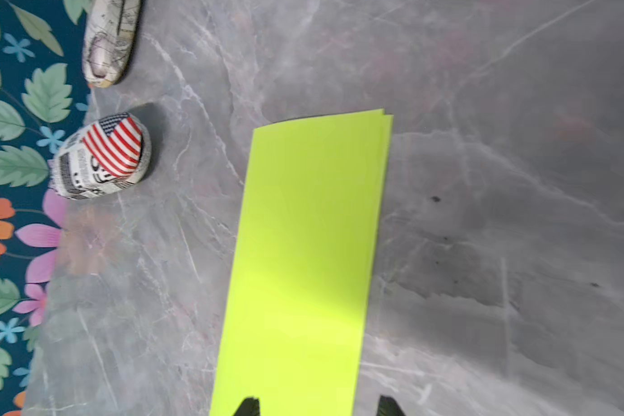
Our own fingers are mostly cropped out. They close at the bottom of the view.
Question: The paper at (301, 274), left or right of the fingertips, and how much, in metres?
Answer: In the left-right direction, the paper is displaced from the claw by 0.013m left.

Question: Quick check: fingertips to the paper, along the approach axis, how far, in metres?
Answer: The approach-axis offset between the TCP and the paper is 0.102m.

